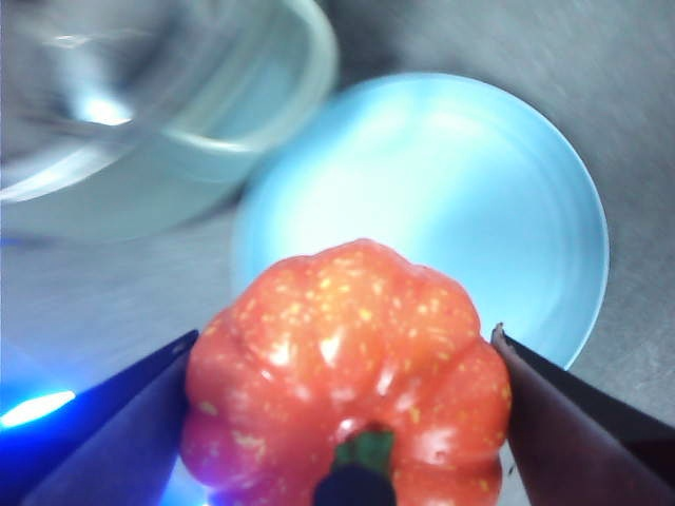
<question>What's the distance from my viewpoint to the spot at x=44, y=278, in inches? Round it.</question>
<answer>Somewhere near 12 inches.</answer>
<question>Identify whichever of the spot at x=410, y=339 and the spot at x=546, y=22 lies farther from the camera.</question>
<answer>The spot at x=546, y=22 is deeper.</answer>
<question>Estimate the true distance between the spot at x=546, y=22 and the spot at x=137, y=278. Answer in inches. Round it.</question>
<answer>12 inches</answer>
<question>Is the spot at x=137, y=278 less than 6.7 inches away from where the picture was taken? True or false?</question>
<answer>False.</answer>
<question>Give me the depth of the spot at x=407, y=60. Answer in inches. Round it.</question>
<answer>12 inches, roughly.</answer>
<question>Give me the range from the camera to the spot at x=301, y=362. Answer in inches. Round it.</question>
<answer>That's 4 inches.</answer>
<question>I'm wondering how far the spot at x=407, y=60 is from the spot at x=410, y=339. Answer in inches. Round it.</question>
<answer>Around 9 inches, point to point.</answer>
